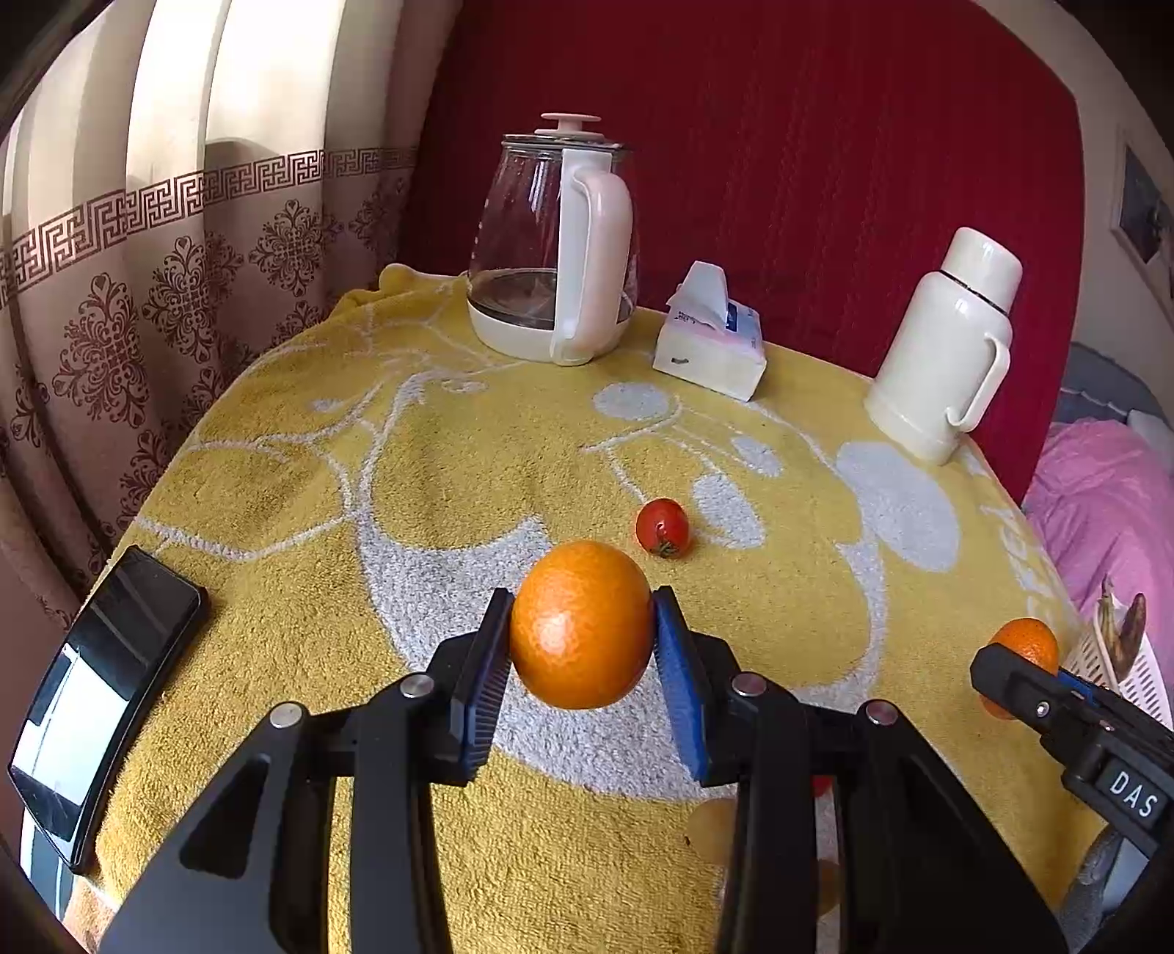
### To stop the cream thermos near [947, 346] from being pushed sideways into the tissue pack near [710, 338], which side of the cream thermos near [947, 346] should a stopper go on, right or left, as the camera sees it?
left

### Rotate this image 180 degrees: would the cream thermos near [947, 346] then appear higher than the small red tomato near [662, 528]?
no

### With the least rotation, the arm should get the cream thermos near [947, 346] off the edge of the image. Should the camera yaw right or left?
left

